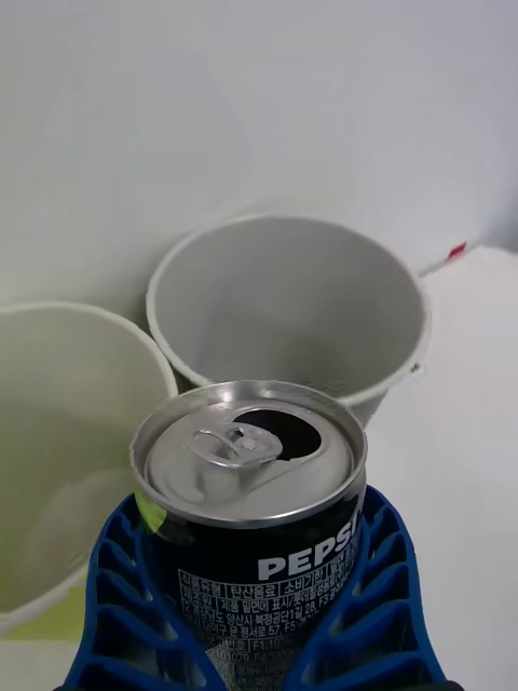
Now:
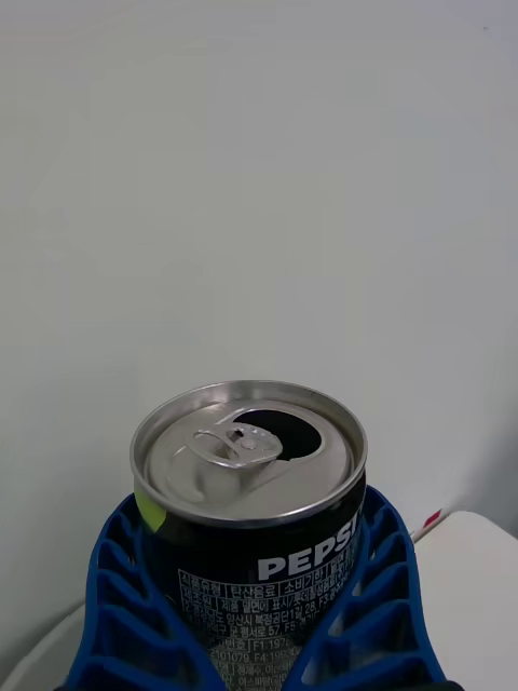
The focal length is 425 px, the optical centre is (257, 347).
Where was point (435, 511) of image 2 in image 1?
[459, 243]
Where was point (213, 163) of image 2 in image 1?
out of view
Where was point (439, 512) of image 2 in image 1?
[465, 244]
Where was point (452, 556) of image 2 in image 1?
[470, 276]
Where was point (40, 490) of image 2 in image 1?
[164, 128]
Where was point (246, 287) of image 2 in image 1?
out of view
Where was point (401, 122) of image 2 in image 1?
out of view
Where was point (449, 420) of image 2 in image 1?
[478, 137]
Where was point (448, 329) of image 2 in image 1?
[485, 21]
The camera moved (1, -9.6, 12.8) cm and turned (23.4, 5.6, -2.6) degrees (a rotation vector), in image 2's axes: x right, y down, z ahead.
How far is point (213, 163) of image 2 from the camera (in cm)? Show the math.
In image 1: out of view, so can't triangulate
Depth ≈ 18.9 cm
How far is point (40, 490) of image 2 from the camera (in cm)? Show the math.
In image 1: (164, 128)
Lens distortion: small
Corrected for the turn = (164, 128) rotated by (-23.4, -5.6, 2.6) degrees = (138, 311)
Parallax in y = 311 - 490 = -179 px
Pixels from centre = 311 - 347 = -36 px
Depth = (focal length * move down - pixels from centre * move ahead) / parallax = (425 * (-9.6) - (-36) * 12.8) / (-179) = (-4080 - (-460.8)) / (-179) = -3619.2 / (-179) = 20.2 cm
